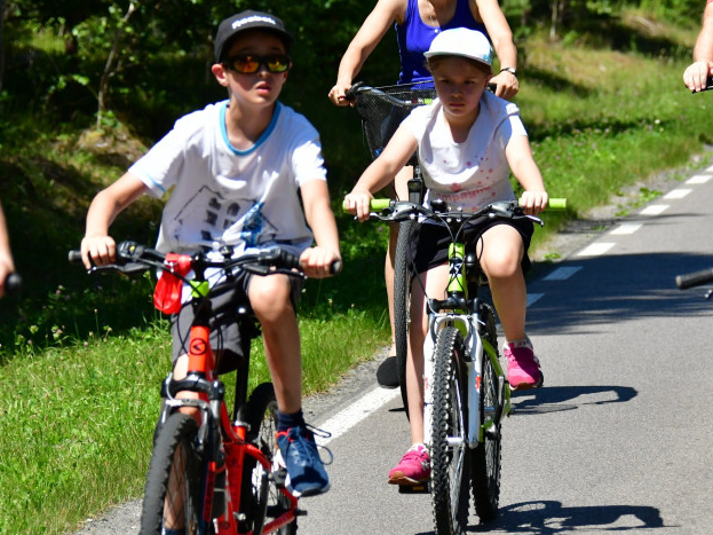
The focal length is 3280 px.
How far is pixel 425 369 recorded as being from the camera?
1212 centimetres

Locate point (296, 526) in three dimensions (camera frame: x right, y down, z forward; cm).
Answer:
(-20, 87, 1101)

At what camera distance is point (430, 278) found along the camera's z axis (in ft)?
40.3

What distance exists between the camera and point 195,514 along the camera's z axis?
879 cm

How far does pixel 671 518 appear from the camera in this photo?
40.1ft

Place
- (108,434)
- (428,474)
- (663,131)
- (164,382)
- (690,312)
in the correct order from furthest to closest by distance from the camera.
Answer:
1. (663,131)
2. (690,312)
3. (108,434)
4. (428,474)
5. (164,382)

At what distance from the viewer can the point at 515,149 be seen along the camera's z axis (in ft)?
40.9

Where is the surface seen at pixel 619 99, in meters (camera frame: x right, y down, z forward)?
(4.67, -2.99, 58.11)

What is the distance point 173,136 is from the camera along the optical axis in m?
10.0

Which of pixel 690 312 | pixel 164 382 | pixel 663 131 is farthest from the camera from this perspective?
pixel 663 131

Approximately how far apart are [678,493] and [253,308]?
3662 millimetres

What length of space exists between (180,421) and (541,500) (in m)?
4.39

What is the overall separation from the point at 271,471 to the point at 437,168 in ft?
9.50

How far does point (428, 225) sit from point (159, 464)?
4300 mm

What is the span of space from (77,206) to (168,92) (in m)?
5.03

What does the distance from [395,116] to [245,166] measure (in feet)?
18.1

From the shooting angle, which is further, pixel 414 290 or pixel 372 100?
pixel 372 100

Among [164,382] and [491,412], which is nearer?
[164,382]

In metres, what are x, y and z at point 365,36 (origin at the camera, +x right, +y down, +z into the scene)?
(0.04, -1.12, 15.85)

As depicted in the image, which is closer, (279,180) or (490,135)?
(279,180)

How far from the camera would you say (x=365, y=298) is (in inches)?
852

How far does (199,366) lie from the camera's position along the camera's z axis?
903 cm

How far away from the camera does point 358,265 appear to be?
2488 centimetres
